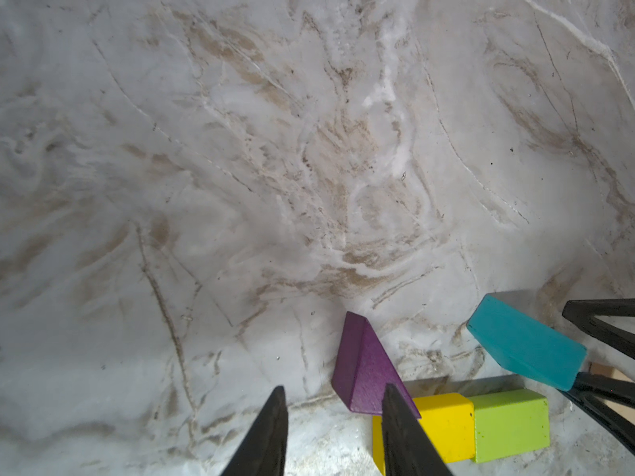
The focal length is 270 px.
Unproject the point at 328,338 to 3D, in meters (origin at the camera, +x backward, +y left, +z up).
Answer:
(-0.152, -0.006, -0.054)

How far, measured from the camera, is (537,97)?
20.8cm

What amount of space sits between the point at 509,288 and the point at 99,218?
0.251 metres

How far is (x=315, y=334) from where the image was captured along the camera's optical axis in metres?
0.151

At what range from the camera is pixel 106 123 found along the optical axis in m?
0.141

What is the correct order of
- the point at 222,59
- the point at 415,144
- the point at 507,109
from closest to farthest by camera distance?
the point at 222,59
the point at 415,144
the point at 507,109

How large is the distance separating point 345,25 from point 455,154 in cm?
10.9

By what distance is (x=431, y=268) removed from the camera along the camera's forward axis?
17.2 cm

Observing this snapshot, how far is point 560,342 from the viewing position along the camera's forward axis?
0.149 metres

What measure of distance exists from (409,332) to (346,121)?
130 millimetres

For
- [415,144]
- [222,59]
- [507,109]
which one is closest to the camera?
[222,59]

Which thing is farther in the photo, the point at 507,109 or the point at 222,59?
the point at 507,109

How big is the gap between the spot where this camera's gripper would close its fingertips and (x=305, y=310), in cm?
6.1

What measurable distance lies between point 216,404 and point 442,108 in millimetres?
221

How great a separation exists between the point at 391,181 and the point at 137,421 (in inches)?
7.08

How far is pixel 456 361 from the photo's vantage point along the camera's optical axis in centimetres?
16.8

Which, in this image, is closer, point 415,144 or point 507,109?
point 415,144

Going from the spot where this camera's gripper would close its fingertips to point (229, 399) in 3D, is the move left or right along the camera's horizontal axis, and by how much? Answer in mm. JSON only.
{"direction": "left", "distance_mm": 51}

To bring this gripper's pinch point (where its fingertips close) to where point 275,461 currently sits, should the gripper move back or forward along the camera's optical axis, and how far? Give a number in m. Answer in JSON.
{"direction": "back", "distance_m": 0.020}

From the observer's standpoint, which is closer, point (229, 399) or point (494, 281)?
point (229, 399)

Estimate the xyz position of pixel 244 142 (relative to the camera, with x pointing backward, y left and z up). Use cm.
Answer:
(-15.5, 4.0, 4.9)

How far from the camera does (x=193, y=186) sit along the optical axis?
0.481 feet

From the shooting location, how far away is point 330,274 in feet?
0.514

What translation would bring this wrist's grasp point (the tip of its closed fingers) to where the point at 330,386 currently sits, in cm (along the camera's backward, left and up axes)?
(-5.7, -0.1, -2.6)

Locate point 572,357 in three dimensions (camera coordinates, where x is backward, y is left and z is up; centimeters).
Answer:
(-14.4, -14.8, -6.5)

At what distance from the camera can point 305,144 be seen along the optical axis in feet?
0.532

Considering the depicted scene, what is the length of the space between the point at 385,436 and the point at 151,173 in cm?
15.2
